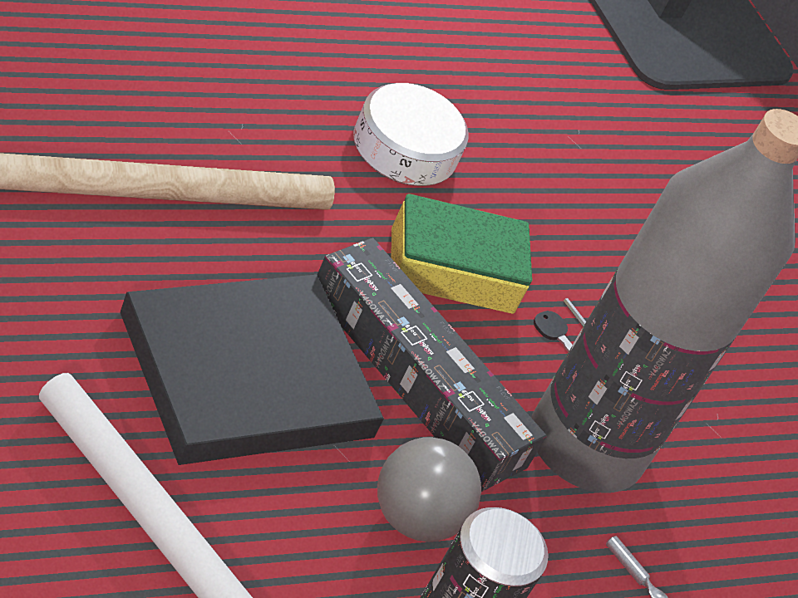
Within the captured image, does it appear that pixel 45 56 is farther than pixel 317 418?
Yes

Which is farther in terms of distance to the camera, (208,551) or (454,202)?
(454,202)

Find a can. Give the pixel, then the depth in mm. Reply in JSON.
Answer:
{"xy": [411, 134], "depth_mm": 1440}

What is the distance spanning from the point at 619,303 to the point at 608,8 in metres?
0.54

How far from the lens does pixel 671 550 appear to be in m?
1.29

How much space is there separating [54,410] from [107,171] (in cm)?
21.2

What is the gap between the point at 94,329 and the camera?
126.1 cm

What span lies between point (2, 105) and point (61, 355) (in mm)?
234

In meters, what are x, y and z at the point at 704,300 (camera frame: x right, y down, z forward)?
(0.188, 0.001, 1.165)

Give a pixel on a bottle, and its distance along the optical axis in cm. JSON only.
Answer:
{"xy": [672, 310], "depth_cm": 117.9}

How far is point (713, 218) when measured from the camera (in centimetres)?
113.9

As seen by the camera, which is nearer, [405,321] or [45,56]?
[405,321]

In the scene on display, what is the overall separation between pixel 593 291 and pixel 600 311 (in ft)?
0.68

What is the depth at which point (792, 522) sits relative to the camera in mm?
1346

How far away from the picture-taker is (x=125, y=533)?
1161 millimetres

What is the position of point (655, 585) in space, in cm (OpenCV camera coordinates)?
(17.1, 19.2, 126.7)

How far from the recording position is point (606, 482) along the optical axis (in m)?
1.30

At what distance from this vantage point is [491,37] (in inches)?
63.50

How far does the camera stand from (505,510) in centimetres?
109.1
